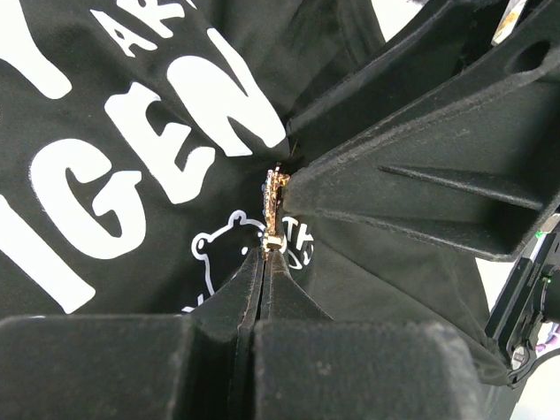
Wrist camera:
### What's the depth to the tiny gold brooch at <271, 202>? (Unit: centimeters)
13.2 cm

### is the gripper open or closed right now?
It looks nearly closed, with the fingertips almost together around a small gold item.

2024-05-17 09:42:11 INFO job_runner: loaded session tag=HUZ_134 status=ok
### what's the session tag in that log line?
The session tag is HUZ_134.

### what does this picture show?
A close-up of black gripper fingers at a small gold-coloured item over black fabric with white lettering.

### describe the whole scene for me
Dark gripper fingers reach in from the bottom and the right, with a small, shiny gold item at their tips. Behind them is black fabric printed with large white letters and a white line drawing. Bits of a pale surface and some dark hardware show along the right side.

